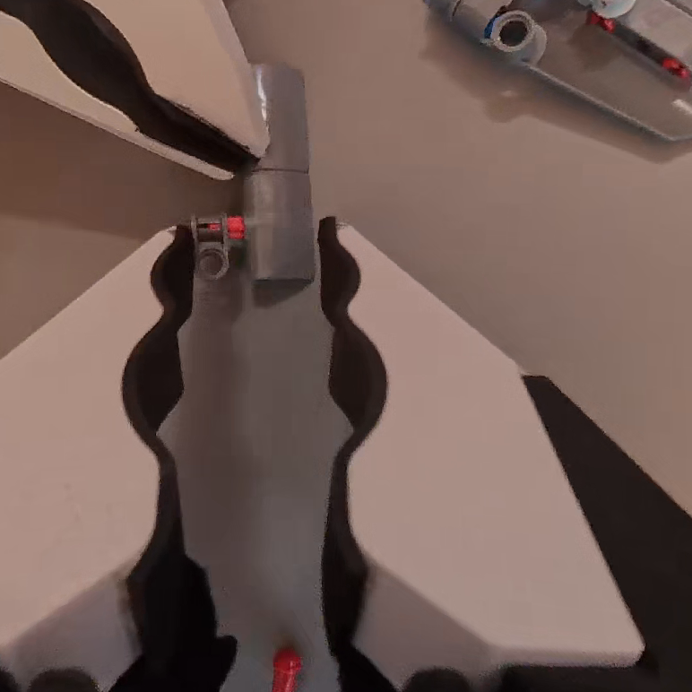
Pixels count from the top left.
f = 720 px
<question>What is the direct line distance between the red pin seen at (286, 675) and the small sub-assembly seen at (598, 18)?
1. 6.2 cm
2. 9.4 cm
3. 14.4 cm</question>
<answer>3. 14.4 cm</answer>
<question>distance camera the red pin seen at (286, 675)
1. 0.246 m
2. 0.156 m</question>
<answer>2. 0.156 m</answer>
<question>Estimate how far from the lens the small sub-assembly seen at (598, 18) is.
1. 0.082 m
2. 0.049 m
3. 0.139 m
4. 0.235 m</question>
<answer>3. 0.139 m</answer>
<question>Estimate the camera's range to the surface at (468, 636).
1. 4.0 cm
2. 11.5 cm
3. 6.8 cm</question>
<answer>3. 6.8 cm</answer>
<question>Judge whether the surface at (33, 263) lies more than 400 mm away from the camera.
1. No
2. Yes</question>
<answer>1. No</answer>
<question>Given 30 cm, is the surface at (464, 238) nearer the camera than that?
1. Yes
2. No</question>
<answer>1. Yes</answer>
